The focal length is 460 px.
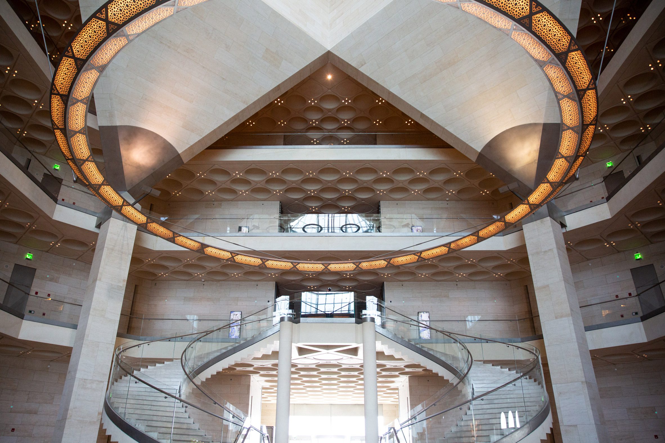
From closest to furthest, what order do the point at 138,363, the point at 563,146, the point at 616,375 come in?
the point at 563,146, the point at 138,363, the point at 616,375

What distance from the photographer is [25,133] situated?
18.4 m

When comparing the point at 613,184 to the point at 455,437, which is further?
the point at 613,184

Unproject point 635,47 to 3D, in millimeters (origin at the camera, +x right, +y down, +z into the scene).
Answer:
(8723, -5017, 13359)

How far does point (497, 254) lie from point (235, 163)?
39.6 feet

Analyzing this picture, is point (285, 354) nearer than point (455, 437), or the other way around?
point (455, 437)

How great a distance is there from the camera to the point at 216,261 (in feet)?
68.3

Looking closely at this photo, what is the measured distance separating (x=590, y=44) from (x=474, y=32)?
508cm

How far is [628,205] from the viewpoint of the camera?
14.8 m

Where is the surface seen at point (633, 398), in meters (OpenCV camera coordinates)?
(11.29, 6.63, 17.36)

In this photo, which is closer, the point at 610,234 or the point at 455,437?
the point at 455,437

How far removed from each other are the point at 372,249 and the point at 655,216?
10.2 m

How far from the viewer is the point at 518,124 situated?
15.4 metres

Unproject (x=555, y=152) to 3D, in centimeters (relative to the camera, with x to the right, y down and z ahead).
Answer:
(571, -178, 1188)

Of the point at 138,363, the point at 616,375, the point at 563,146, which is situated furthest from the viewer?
the point at 616,375

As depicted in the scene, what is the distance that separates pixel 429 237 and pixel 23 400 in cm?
1697

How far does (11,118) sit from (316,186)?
12873mm

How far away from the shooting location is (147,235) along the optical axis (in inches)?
746

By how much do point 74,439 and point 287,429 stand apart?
19.5 ft

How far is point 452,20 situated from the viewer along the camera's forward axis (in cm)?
1569

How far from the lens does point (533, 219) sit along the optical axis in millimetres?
15805

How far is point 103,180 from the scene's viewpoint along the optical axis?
1162cm

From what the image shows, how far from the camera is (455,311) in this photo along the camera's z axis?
22.4 m
